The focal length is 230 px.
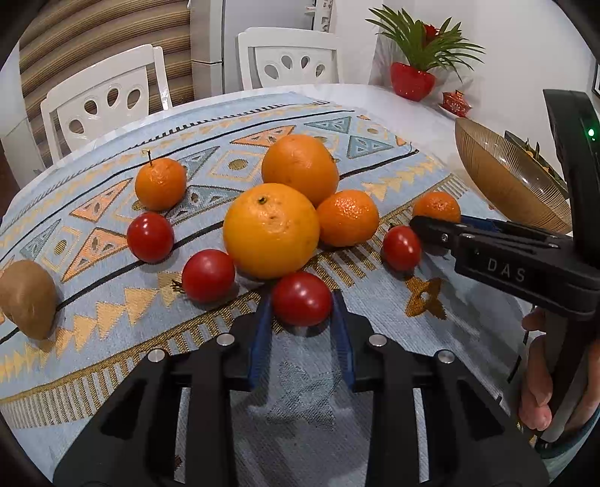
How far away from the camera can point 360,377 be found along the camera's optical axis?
0.062 metres

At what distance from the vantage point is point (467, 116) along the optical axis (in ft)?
1.833

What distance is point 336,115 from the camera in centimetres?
30.9

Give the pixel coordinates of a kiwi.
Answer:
(26, 298)

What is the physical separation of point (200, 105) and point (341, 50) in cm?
55.8

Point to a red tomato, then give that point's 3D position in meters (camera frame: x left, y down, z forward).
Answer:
(302, 305), at (-0.001, 0.031, 0.107)

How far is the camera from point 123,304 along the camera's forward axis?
114mm

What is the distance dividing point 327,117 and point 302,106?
5.2cm

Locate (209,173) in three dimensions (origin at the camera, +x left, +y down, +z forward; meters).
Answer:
(0.085, -0.063, 0.200)

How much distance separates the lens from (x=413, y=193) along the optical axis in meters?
0.210

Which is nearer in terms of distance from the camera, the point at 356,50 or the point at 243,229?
the point at 243,229

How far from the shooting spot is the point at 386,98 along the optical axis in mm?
532

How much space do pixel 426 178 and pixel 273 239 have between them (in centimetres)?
21.1

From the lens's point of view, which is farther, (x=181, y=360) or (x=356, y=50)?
(x=356, y=50)

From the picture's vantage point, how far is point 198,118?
298 mm

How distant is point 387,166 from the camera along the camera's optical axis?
0.776 ft

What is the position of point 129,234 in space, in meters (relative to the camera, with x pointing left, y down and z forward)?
(0.108, -0.004, 0.119)

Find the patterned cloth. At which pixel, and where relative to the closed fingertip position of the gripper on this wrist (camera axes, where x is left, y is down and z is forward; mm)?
[112,337], offset (115, 26, -32)

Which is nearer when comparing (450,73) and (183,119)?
(183,119)

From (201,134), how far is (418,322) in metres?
0.290
